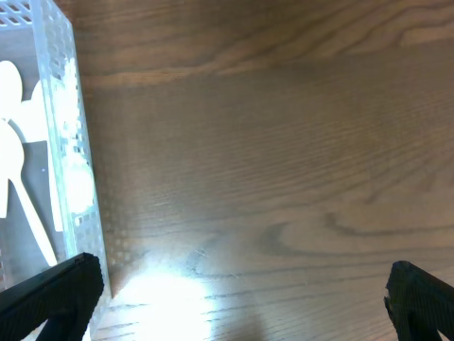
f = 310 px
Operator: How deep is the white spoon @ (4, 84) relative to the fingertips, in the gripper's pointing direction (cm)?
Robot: 26.2 cm
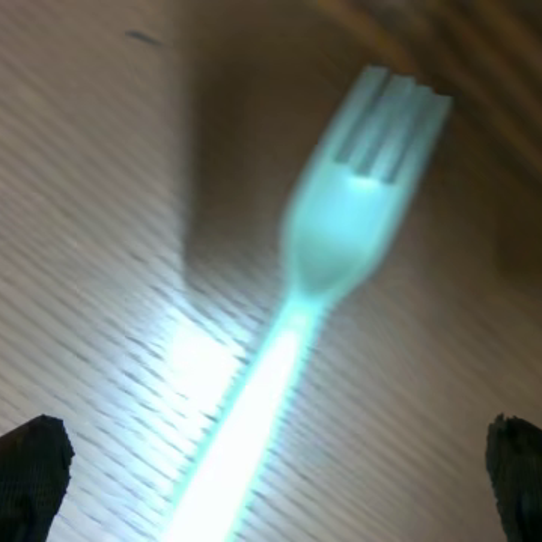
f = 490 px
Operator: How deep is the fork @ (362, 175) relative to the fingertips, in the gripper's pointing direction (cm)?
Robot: 5.4 cm
